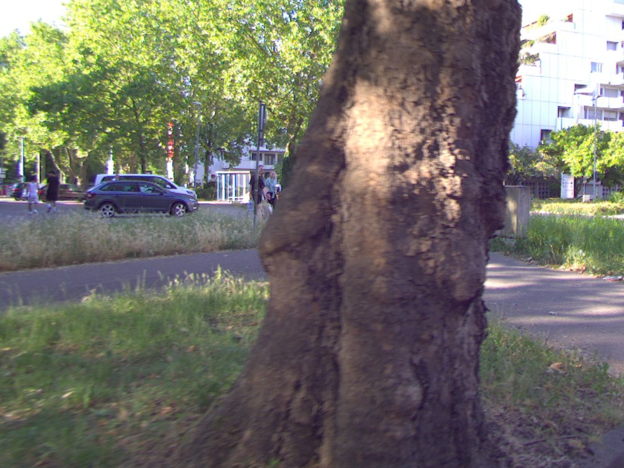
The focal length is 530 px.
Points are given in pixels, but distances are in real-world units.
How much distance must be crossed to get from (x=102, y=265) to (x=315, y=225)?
7.08 m

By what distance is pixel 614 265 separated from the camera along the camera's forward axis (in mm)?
8840

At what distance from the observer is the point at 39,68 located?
54838mm

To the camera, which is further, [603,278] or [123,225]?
[123,225]

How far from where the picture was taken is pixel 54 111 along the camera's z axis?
114ft

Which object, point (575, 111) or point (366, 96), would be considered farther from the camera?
point (575, 111)

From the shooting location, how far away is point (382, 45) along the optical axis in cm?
237

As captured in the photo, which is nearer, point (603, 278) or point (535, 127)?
point (603, 278)

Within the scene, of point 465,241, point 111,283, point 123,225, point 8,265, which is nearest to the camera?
point 111,283

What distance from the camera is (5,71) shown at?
65.0 meters

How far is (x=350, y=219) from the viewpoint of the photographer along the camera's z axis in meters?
2.38

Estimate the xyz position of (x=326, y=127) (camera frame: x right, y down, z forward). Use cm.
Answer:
(7, -50, 256)

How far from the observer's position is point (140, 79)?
106ft

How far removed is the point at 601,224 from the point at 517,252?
3.08 m

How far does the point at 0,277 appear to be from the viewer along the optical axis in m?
7.73

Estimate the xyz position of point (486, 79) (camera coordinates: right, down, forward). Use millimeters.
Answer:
(808, -686, 2337)

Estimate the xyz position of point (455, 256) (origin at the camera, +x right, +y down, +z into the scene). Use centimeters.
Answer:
(284, 42, 1022)

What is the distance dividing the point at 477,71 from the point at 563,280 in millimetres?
6727

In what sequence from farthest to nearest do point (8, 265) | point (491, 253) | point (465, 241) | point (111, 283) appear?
point (465, 241) → point (491, 253) → point (8, 265) → point (111, 283)

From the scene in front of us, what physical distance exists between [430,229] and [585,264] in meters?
6.07

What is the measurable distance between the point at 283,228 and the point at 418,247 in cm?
917

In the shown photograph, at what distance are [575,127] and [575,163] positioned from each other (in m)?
7.12

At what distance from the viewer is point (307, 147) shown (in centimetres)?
257
